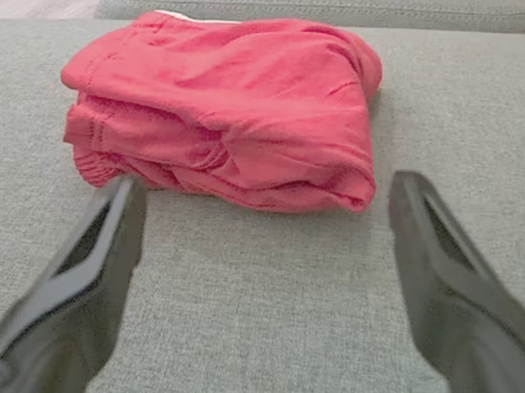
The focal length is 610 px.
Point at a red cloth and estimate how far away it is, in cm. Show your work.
Position in the image: (220, 105)
Edge pixels: (75, 103), (367, 120)
Size in pixels = √((367 − 75)² + (120 − 103)²) = 292 px
True size ≈ 13.8 cm
Distance from the camera = focal length × true size / size in pixels = 610 × 13.8 / 292 = 28.8 cm
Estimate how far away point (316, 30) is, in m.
0.324
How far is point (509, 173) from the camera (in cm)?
30.7
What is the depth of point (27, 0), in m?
1.776
